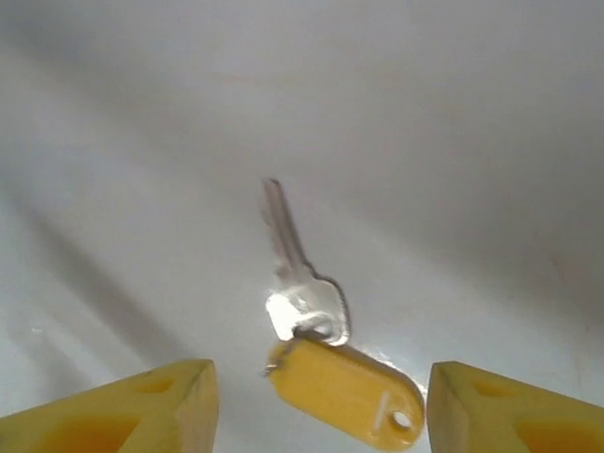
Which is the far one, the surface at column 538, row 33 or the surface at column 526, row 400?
the surface at column 538, row 33
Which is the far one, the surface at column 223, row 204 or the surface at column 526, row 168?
the surface at column 223, row 204
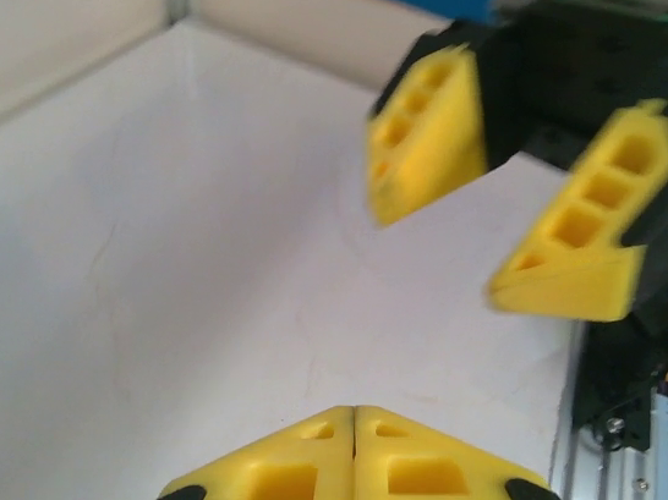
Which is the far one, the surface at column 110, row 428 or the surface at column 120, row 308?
the surface at column 120, row 308
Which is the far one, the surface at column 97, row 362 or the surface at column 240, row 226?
the surface at column 240, row 226
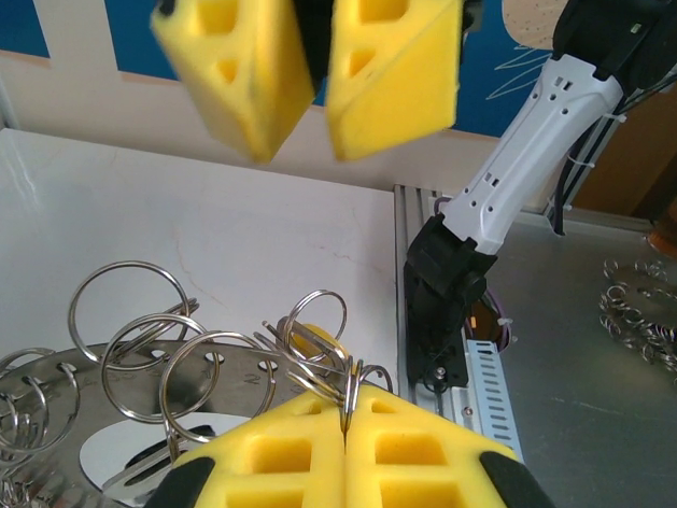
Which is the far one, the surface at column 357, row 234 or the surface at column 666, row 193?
the surface at column 666, row 193
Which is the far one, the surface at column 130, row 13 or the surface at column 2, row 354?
the surface at column 130, row 13
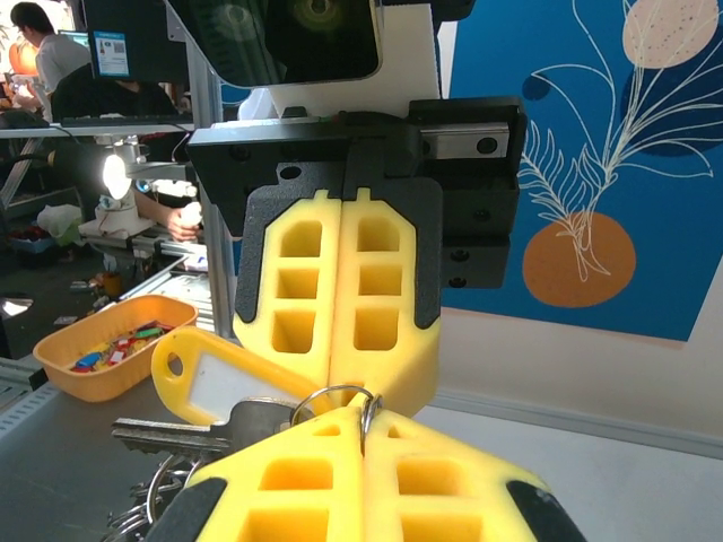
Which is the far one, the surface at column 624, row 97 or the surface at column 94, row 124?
the surface at column 94, row 124
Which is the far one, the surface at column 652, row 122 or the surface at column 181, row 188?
the surface at column 181, row 188
